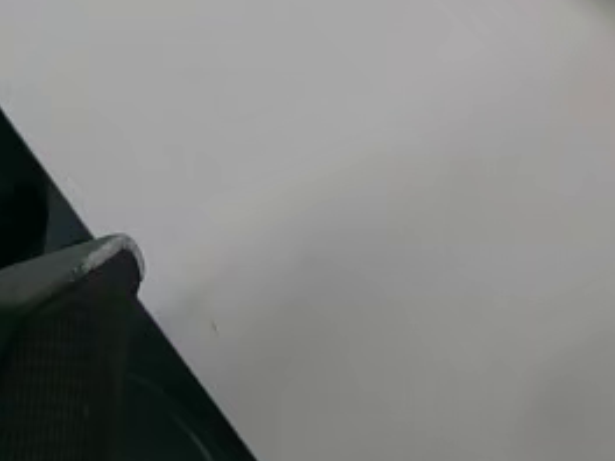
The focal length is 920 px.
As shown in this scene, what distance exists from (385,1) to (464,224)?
0.052 meters

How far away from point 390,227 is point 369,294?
0.014 m

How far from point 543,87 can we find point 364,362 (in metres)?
0.066

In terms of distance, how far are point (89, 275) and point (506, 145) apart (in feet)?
0.342

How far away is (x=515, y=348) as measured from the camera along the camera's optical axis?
0.158 meters

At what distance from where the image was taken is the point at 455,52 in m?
0.182

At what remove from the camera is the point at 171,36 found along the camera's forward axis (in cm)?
18.8

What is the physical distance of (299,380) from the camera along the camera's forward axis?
16.0cm

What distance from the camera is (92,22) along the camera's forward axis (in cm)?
19.0

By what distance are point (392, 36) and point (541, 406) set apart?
80 millimetres

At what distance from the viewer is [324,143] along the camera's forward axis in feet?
0.578

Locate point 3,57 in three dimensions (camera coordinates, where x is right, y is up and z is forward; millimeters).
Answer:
(-61, 35, 189)

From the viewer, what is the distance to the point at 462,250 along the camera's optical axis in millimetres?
166

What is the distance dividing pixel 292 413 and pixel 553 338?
4.7 centimetres

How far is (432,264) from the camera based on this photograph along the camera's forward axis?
6.51 inches

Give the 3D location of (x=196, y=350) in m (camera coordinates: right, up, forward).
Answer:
(-0.019, -0.021, 0.163)

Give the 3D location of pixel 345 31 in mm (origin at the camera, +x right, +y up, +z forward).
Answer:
(8, 41, 185)

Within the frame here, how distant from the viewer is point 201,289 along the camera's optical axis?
16.7 centimetres
